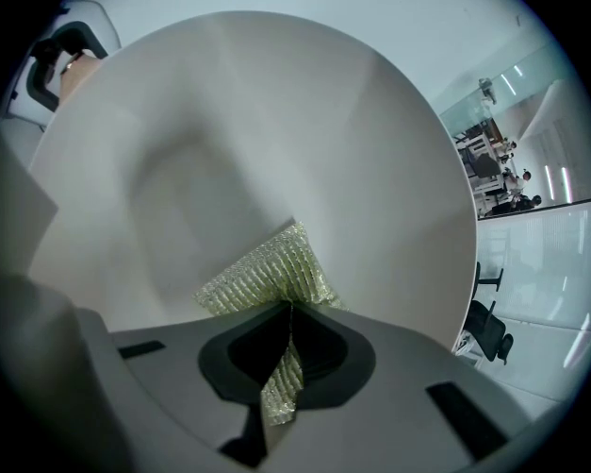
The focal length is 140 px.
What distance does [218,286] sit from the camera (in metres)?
0.12

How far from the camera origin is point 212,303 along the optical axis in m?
0.12

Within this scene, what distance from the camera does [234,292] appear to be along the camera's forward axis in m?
0.12

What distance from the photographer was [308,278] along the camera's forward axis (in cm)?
11.7

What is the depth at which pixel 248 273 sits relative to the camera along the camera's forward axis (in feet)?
0.38

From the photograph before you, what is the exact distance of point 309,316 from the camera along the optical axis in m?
0.08

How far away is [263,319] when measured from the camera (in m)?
0.08

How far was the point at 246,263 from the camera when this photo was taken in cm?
11.8
